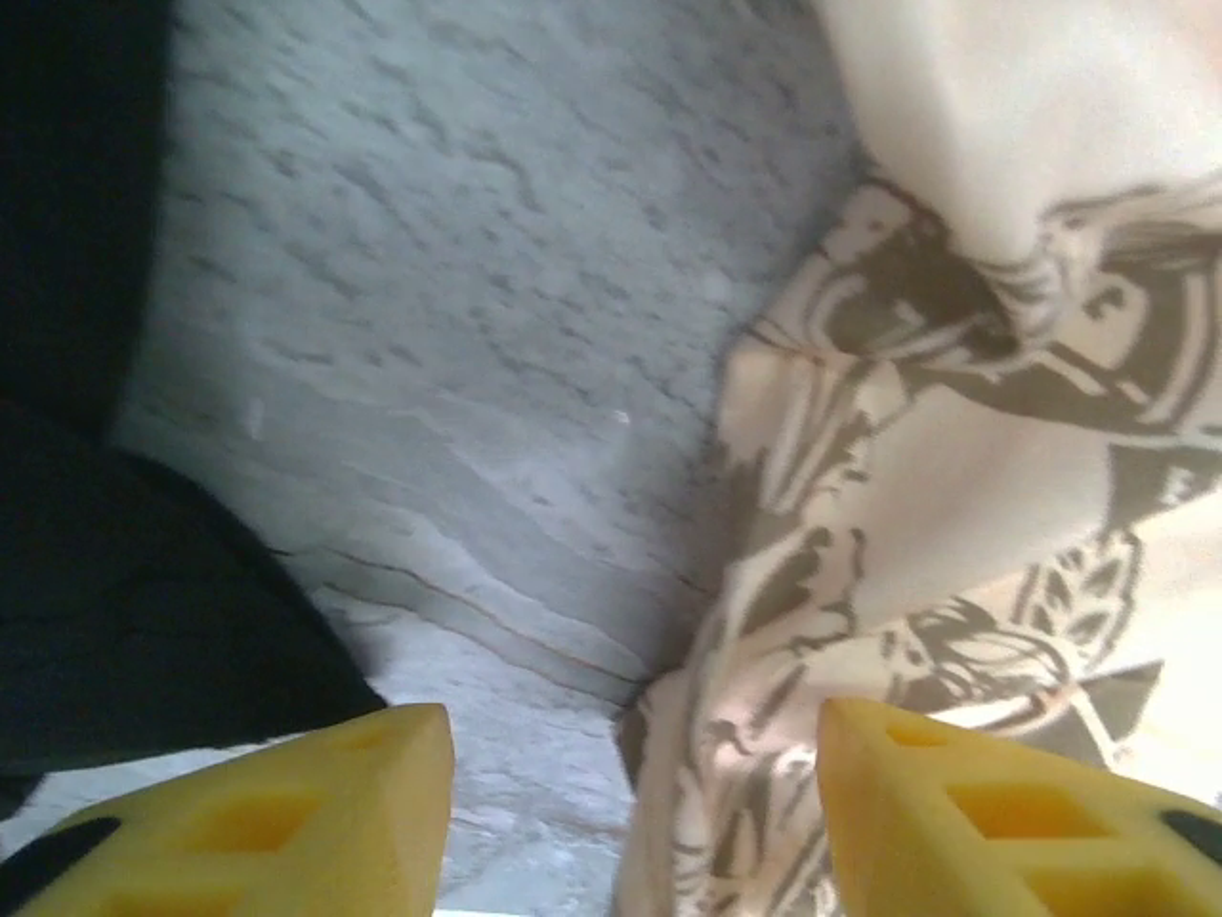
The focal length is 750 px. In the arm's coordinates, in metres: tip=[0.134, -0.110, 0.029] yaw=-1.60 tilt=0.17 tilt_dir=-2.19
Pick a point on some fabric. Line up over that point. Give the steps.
Fabric: pixel (969, 421)
Spot straight below the gripper: (610, 625)
Gap right in the picture ~ 0.043 m
Gap up in the picture ~ 0.035 m
Picture right, in the arm's axes = (cos(yaw), sin(yaw)) = (cos(-1.60), sin(-1.60)) = (-0.029, -1.000)
Picture up, in the arm's axes = (-sin(yaw), cos(yaw)) = (1.000, -0.029)
Move = gap right * picture right + gap up * picture up = 0.043 * (-0.029, -1.000) + 0.035 * (1.000, -0.029) = (0.034, -0.044) m
New position = tip + move = (0.134, -0.110) + (0.034, -0.044) = (0.168, -0.154) m
Length of the move = sqrt(0.034**2 + (-0.044)**2) = 0.056 m
Already lined up (within 0.02 m)? 0.056 >= 0.02, so no
